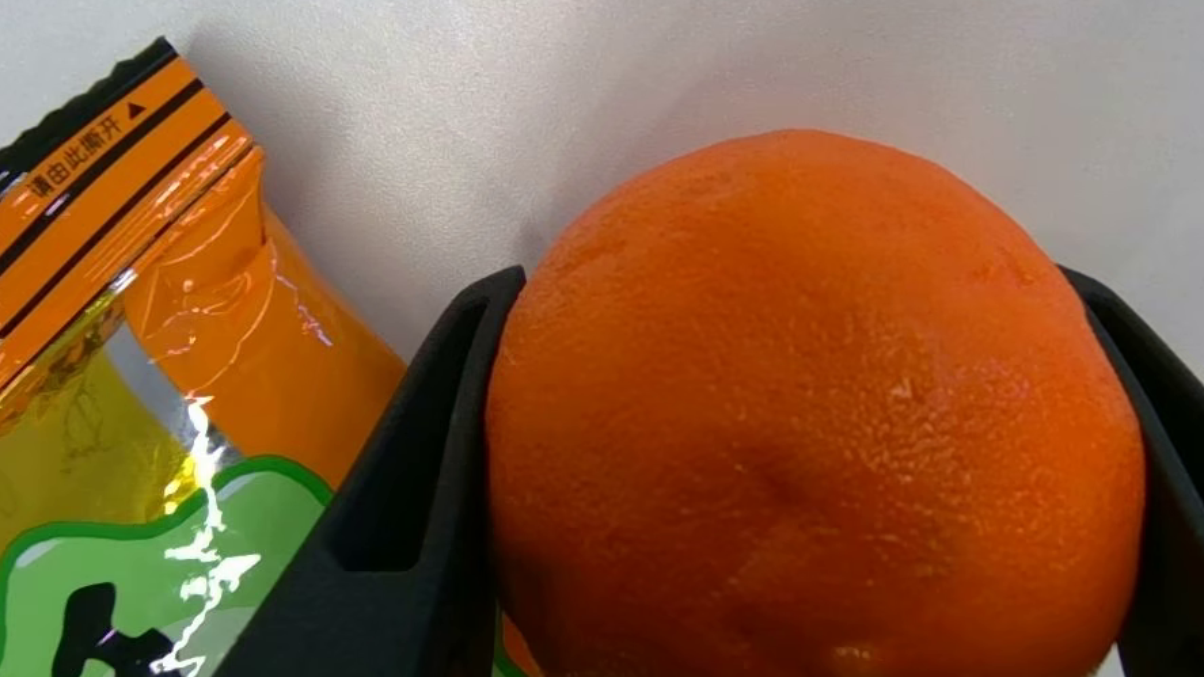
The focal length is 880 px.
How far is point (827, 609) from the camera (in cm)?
7.2
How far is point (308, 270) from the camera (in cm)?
11.4
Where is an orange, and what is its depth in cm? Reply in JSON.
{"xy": [813, 457], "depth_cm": 7.3}
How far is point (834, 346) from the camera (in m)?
0.075
